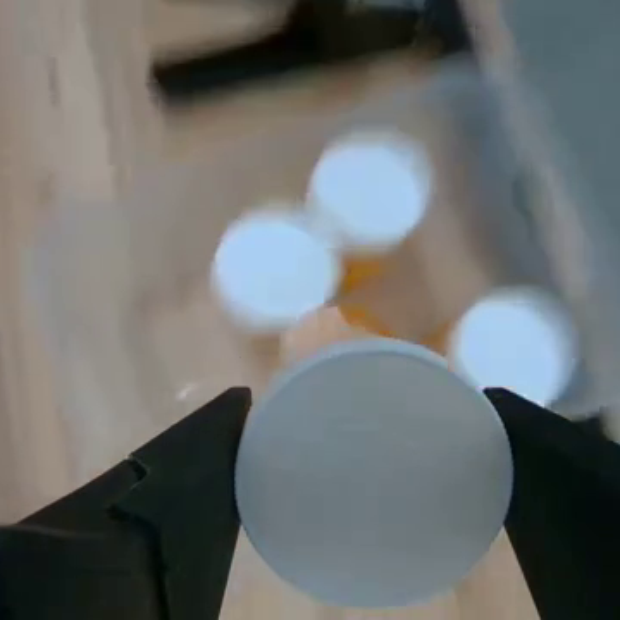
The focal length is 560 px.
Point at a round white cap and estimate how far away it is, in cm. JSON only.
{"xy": [376, 457], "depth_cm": 8.4}
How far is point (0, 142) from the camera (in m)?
0.279
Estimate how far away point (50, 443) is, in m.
0.251
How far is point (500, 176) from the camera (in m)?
0.275
